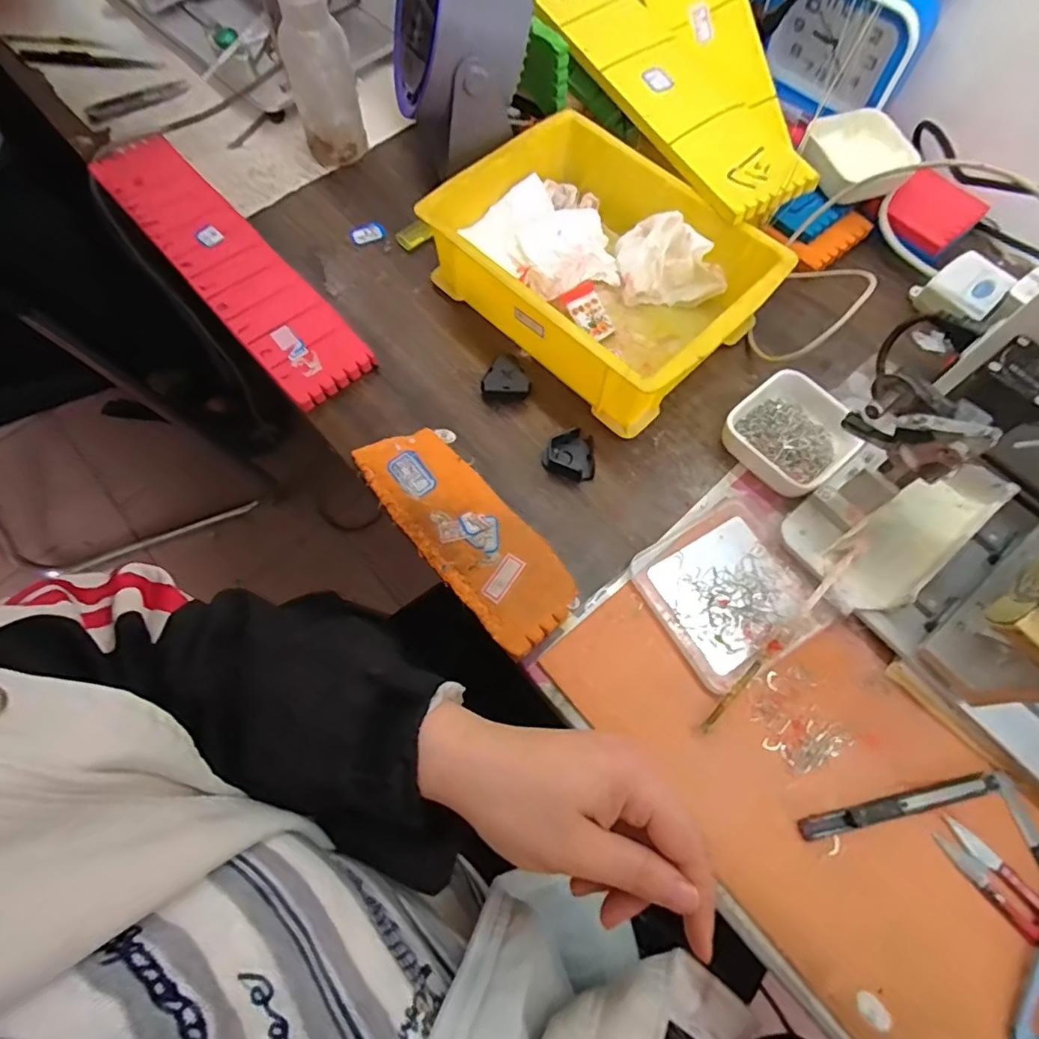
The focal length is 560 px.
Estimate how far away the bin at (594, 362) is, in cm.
46.0
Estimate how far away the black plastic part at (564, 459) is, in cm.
43.3
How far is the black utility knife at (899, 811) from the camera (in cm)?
34.1
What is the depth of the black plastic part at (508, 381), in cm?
45.0
